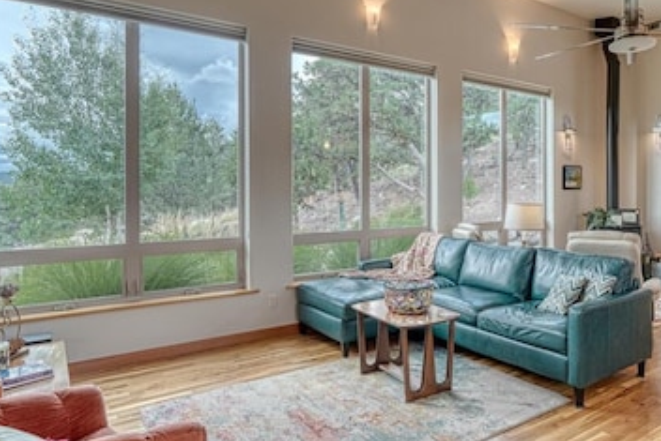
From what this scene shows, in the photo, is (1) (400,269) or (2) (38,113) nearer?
(2) (38,113)

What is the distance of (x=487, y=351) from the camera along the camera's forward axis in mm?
3650

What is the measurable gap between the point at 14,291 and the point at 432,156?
13.1ft

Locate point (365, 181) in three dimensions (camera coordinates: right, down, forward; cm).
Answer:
(41, -43, 538)

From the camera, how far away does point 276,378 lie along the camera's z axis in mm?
3853

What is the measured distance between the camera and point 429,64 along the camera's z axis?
5.60m

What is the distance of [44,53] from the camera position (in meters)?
4.13

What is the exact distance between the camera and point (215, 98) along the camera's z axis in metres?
4.66

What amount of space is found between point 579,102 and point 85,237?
6.39 metres

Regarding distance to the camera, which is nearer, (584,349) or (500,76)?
(584,349)

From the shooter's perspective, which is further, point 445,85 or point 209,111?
point 445,85

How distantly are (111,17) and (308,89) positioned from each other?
169cm

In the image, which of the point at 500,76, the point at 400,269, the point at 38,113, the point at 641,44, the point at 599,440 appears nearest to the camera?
the point at 599,440

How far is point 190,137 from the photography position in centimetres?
459

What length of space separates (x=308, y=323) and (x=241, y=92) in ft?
7.12

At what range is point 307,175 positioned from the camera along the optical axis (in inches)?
200

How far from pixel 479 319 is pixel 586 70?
525 cm

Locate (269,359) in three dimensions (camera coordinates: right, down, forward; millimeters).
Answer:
(-435, 1106, 4300)

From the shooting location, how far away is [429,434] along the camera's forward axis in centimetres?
282

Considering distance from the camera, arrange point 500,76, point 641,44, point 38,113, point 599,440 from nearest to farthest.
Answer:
point 599,440
point 641,44
point 38,113
point 500,76

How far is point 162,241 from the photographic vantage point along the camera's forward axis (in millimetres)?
4525

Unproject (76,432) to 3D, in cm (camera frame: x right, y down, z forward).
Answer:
(-88, 76, 209)

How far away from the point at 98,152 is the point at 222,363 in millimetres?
1888
